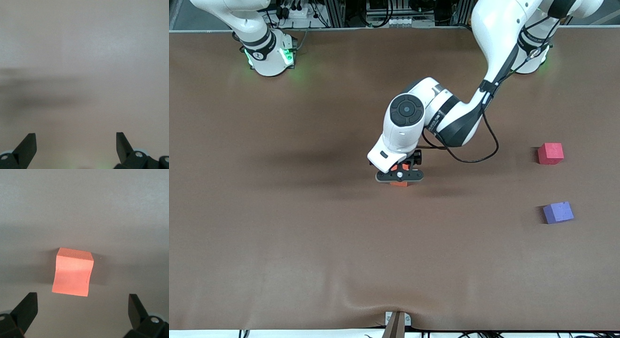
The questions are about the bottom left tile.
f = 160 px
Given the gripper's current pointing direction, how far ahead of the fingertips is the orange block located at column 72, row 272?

77 mm.

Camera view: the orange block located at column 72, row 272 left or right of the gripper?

Left.

